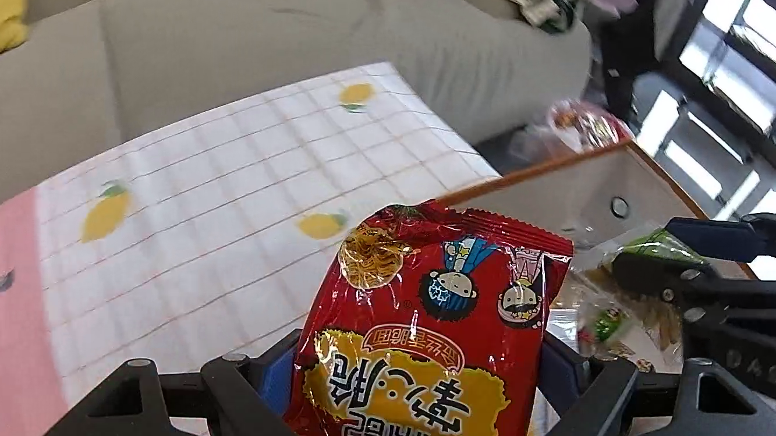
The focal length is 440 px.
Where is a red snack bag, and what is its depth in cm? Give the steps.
Location: (433, 340)
Edges: (309, 312), (537, 369)
Apparent span = sqrt((537 - 309)^2 + (369 - 312)^2) = 235 px
True span: about 7.3 cm
Distance = focal length * true span / apparent span = 440 * 7.3 / 235 = 13.7 cm
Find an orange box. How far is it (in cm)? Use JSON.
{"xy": [591, 189], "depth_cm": 41.7}
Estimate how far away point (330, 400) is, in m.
0.120
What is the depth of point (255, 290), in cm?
34.2
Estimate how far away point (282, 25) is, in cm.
61.0
